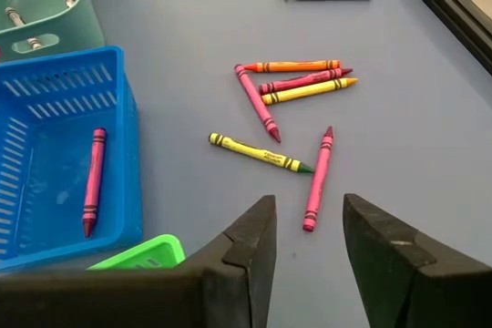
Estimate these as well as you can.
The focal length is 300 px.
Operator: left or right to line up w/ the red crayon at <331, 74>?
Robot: Right, that's it.
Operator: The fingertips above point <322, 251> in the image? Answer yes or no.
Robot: Yes.
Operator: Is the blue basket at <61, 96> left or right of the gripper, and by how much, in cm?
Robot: I'd say 19 centimetres left.
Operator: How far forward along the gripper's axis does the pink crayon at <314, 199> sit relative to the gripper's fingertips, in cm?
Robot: Approx. 10 centimetres.
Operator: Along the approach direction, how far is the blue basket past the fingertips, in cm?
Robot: About 15 centimetres along the axis.
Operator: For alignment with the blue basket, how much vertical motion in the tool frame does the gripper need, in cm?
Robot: It's 2 centimetres up.
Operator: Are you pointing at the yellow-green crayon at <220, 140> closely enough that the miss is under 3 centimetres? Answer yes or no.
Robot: No
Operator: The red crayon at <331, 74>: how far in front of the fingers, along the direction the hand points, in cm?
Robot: The red crayon at <331, 74> is 19 centimetres ahead.
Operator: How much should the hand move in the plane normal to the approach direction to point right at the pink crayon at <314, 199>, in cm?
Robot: Go 1 centimetre right and 5 centimetres down.
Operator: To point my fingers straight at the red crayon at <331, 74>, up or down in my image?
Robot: Up.
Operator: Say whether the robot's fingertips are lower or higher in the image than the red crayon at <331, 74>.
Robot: In the image, the robot's fingertips appear lower than the red crayon at <331, 74>.
